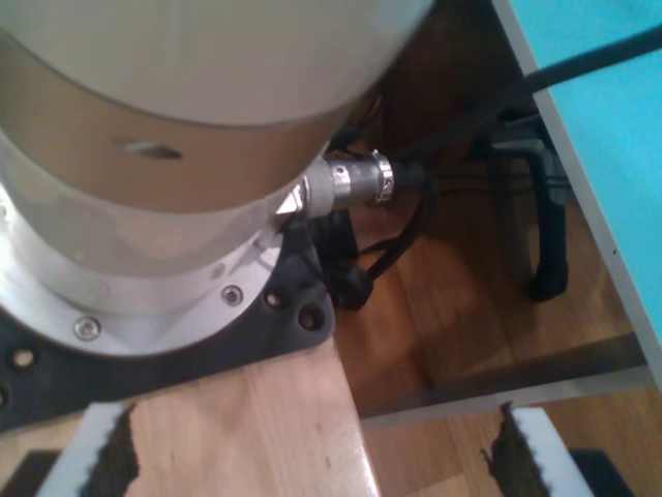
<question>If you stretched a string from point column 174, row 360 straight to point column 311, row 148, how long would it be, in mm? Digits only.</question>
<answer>137</answer>
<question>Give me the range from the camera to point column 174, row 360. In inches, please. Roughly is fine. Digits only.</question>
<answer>10</answer>
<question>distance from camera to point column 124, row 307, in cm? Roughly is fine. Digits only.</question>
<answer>22</answer>
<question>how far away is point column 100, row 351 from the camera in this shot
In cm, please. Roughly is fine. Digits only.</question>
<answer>23</answer>
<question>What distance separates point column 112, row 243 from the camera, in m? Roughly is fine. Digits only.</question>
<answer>0.16</answer>
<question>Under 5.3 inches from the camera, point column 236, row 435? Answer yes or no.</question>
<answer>No</answer>
